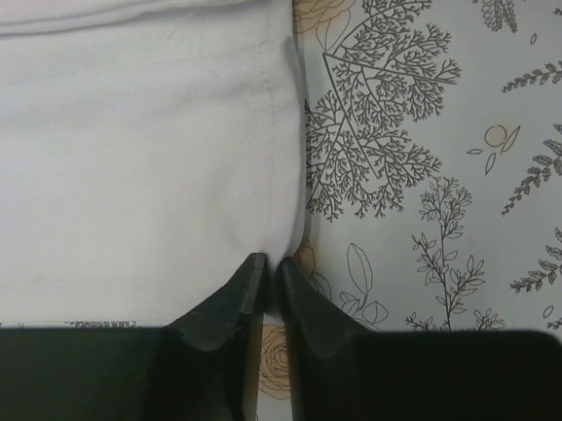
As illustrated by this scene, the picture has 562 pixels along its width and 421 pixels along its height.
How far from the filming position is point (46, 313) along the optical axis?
17.2cm

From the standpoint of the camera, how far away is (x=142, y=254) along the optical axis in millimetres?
161

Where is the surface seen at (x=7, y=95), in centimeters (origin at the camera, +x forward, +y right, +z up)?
(16.0, -11.7, 4.9)

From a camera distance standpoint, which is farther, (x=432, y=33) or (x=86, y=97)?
(x=86, y=97)

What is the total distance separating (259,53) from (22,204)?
0.403 ft

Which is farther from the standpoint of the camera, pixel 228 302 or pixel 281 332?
pixel 281 332

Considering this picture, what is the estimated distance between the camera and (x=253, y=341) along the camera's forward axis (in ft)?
0.366

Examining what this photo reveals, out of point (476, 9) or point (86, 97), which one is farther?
point (86, 97)

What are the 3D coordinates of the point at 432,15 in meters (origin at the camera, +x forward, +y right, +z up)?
(0.133, 0.053, 0.068)

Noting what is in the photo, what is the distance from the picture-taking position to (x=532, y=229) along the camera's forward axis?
137 millimetres

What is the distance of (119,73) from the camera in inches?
5.98

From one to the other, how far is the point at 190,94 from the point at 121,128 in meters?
0.033

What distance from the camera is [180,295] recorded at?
0.161 metres

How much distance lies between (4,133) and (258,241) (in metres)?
0.121

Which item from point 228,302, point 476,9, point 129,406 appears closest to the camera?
point 129,406

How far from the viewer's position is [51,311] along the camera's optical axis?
17.2 cm

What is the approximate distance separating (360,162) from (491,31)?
0.202 ft

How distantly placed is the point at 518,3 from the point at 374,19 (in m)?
0.047

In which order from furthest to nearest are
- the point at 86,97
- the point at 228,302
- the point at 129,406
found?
the point at 86,97 → the point at 228,302 → the point at 129,406

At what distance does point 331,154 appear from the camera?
0.144 m

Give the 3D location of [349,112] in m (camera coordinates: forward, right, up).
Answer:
(0.141, 0.025, 0.036)

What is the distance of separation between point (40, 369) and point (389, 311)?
136 millimetres

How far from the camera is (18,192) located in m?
0.166
